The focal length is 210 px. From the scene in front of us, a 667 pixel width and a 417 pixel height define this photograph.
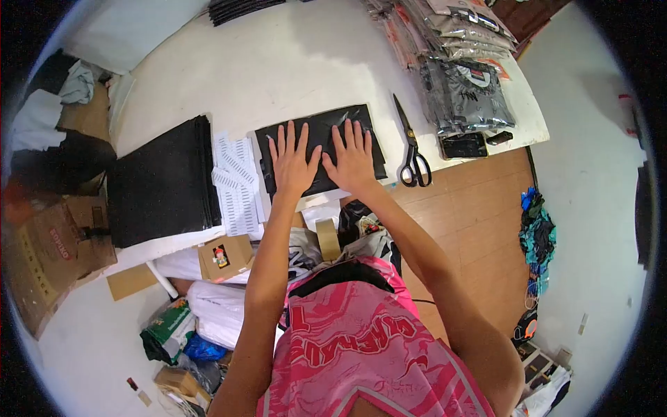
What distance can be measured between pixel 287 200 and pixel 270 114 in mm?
240

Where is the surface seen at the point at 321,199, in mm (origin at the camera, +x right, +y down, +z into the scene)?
(-10, -38, 485)

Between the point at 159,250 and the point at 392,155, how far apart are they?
69.4cm

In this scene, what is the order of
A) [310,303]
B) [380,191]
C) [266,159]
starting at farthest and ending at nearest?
1. [266,159]
2. [380,191]
3. [310,303]

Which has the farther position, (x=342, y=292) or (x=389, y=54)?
(x=389, y=54)

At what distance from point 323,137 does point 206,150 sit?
298 millimetres

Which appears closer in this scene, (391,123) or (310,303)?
(310,303)

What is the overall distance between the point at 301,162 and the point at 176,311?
1.457 m

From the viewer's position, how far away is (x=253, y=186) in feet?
1.591

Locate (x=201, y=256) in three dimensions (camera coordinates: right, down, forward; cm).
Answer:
(-74.0, 24.2, 110.2)

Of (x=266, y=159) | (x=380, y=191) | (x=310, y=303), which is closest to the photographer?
(x=310, y=303)

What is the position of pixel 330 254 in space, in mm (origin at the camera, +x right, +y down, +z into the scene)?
(11, 97, 532)

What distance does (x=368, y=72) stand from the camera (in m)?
0.467

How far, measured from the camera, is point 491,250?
1.262 metres

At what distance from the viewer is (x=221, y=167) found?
483 millimetres

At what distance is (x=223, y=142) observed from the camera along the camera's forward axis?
0.481 meters

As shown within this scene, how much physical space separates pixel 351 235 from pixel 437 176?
1141 mm

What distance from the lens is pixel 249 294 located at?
0.324m

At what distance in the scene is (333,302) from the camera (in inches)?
15.12

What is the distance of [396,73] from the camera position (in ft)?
1.508

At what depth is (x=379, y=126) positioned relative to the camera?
481mm

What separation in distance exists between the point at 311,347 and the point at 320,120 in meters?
0.453

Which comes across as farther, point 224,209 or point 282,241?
point 224,209
